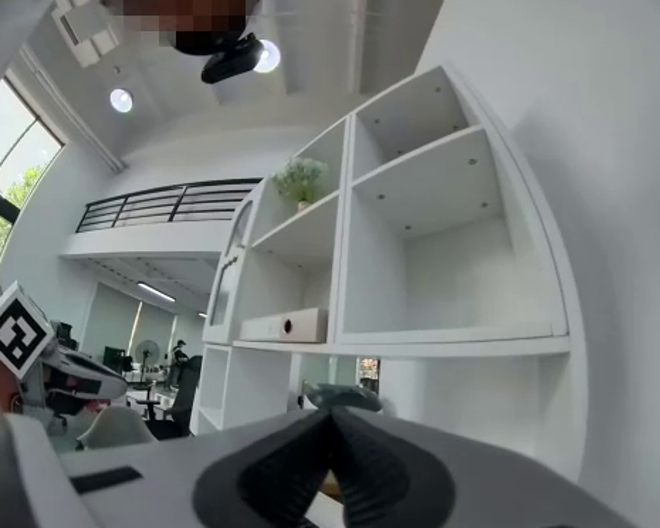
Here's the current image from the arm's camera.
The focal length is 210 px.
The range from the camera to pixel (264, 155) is 338.6 centimetres.
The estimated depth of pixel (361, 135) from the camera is 53.7 centimetres.
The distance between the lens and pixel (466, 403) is 51.7 centimetres.
